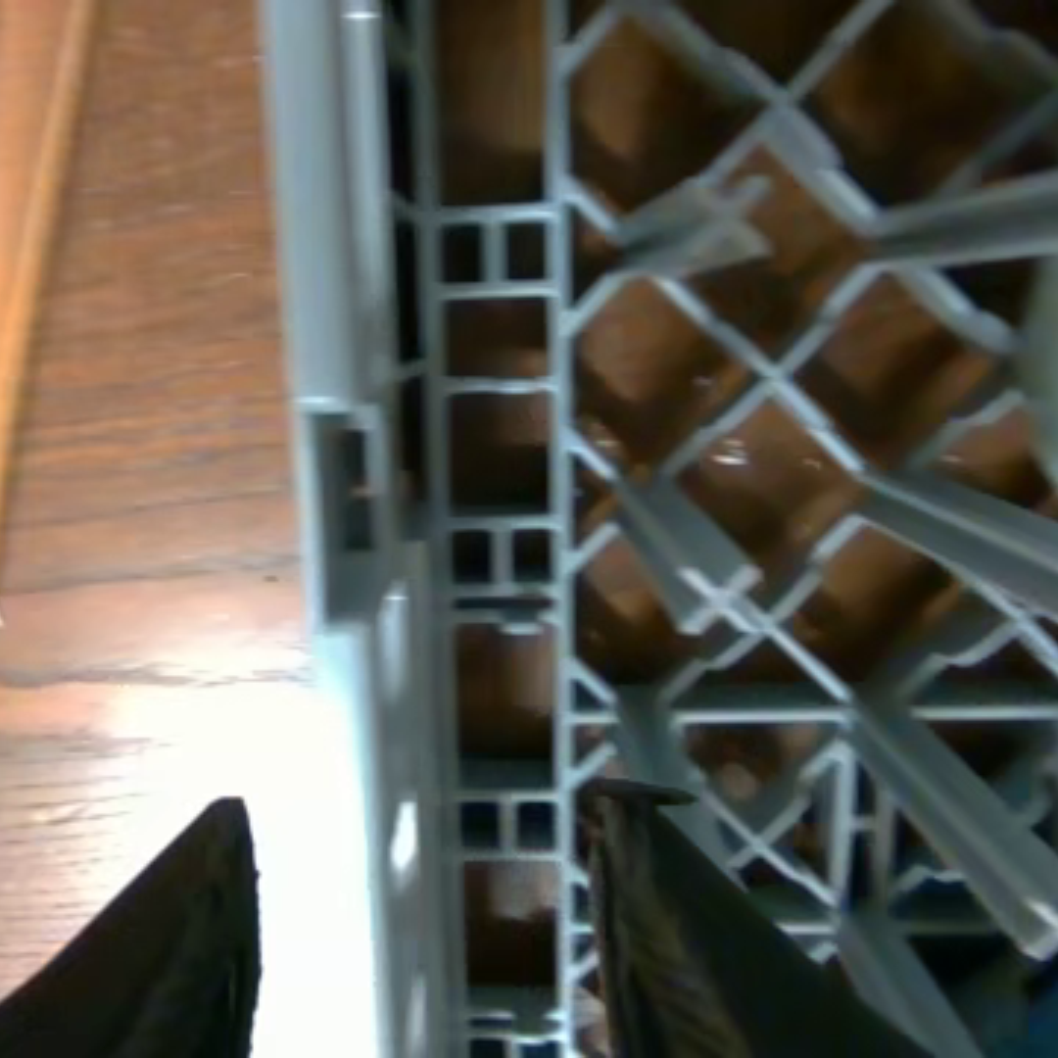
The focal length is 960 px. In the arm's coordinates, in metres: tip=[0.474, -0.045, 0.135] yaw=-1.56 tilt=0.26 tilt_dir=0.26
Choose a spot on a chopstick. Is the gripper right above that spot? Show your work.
Chopstick: pixel (27, 83)
Spot straight below the gripper: (448, 577)
Offset right in the image ≈ -0.099 m
Offset up in the image ≈ 0.113 m
Image right, in the arm's axes = (cos(yaw), sin(yaw)) = (cos(-1.56), sin(-1.56)) = (0.011, -1.000)
Image up, in the arm's axes = (-sin(yaw), cos(yaw)) = (1.000, 0.011)
Move = offset right × image right + offset up × image up = -0.099 × (0.011, -1.000) + 0.113 × (1.000, 0.011) = (0.112, 0.100) m
Goal = tip + move = (0.474, -0.045) + (0.112, 0.100) = (0.586, 0.055) m
Length of the move = √(0.112² + 0.100²) = 0.150 m
Lined up (within 0.02 m)? 0.150 ≥ 0.02, so no
